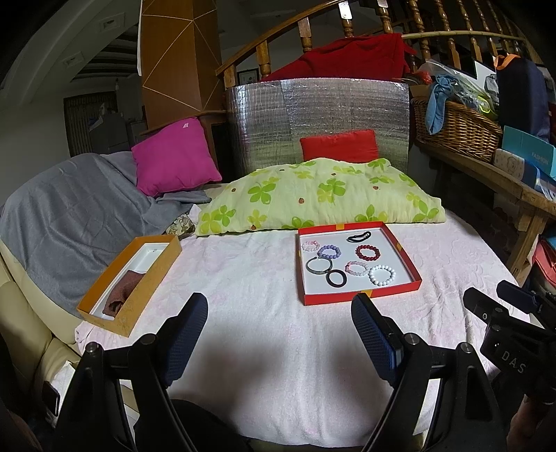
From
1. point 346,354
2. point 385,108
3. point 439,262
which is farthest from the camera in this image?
point 385,108

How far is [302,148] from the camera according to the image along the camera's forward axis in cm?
108.9

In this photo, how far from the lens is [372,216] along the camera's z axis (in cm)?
62.4

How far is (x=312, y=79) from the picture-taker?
874 mm

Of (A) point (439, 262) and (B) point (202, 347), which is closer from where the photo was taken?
(B) point (202, 347)

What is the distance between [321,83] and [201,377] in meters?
1.254

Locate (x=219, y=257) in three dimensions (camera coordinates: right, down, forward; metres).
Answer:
(-0.166, 0.052, 0.594)

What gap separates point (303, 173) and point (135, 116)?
15.421ft

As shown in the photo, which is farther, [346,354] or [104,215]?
[104,215]

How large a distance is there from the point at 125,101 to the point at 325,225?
16.829 ft

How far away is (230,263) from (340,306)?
309 mm

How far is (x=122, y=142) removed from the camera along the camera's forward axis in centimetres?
308.2

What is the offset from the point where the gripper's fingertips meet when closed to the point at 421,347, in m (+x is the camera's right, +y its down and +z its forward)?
(0.058, 0.009, -0.068)

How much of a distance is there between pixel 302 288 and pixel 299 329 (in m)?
0.107

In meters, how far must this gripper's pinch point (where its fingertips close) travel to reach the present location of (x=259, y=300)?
0.328

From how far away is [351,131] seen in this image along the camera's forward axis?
1.000 m

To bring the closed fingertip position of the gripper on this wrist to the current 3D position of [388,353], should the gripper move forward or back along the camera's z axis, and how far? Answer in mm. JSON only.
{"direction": "back", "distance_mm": 65}

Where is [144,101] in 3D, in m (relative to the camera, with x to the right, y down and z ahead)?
(-0.751, -0.776, 0.842)

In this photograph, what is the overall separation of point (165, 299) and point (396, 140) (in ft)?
4.128

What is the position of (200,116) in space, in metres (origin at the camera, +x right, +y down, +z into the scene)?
(-0.379, -0.600, 0.879)

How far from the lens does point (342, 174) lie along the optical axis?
73.9 centimetres

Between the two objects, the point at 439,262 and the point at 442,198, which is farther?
the point at 442,198

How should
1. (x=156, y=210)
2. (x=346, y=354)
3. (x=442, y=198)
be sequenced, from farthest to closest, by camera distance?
(x=442, y=198), (x=156, y=210), (x=346, y=354)

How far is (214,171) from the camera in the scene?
2.917 ft

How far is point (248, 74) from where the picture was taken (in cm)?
336.3

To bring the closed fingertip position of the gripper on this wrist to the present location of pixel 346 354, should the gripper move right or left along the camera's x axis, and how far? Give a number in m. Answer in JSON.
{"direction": "right", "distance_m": 0.117}

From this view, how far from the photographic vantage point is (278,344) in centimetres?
34.7
